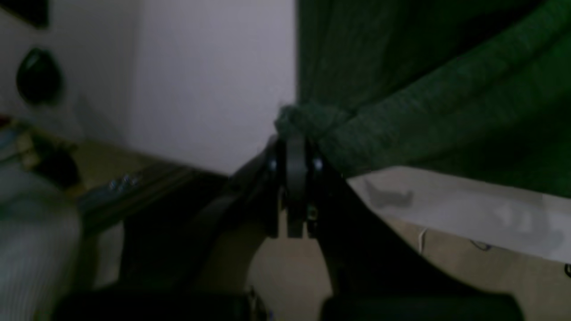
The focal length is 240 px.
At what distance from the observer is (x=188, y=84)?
0.837 ft

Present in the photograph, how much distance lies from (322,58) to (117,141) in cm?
32.6

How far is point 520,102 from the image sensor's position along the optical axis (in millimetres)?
132

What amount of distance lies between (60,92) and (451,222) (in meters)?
0.535

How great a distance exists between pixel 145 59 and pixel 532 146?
1.152 feet

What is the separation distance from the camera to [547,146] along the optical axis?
13.9 cm

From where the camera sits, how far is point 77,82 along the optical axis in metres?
0.346

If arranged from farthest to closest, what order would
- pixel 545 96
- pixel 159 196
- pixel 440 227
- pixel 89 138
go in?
pixel 159 196
pixel 89 138
pixel 440 227
pixel 545 96

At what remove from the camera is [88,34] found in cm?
30.1

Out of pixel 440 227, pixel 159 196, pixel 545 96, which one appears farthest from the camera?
pixel 159 196

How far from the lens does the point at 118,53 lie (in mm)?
289

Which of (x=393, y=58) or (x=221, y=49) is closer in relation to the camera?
(x=393, y=58)

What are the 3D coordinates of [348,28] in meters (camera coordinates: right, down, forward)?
(0.039, -0.090, 0.161)

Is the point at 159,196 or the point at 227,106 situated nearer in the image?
the point at 227,106

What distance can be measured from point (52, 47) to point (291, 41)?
388 millimetres

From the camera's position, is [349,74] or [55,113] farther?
[55,113]

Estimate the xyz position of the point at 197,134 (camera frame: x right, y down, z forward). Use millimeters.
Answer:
(-105, -33, 275)

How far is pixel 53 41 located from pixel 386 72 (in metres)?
0.455

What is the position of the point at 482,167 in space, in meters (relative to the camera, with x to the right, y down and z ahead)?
(0.127, 0.003, 0.158)

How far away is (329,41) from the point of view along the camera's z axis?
0.558ft

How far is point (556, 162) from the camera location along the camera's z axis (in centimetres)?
13.9

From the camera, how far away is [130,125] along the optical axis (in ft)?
1.073

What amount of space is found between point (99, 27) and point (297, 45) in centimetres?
26.8
